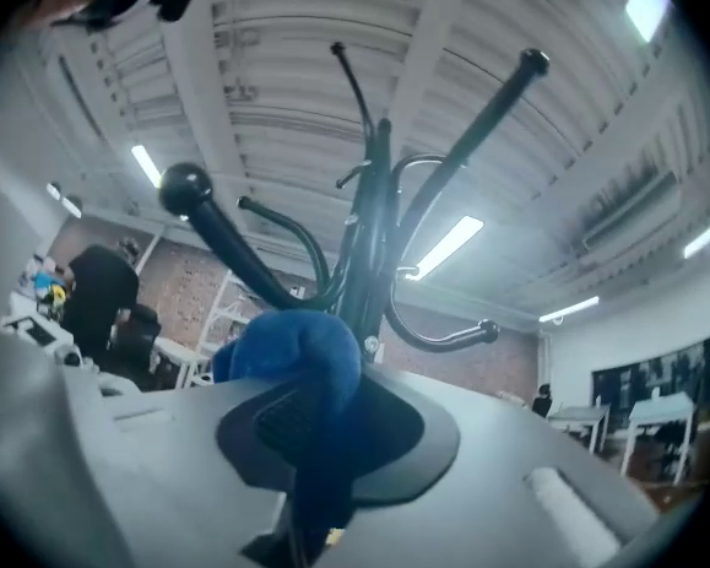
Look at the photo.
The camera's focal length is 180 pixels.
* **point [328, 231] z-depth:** 2.69 meters.
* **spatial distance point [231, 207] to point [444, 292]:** 3.36 meters.
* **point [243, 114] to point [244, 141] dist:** 0.31 meters.
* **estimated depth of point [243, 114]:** 1.13 meters.
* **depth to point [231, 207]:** 1.92 meters.
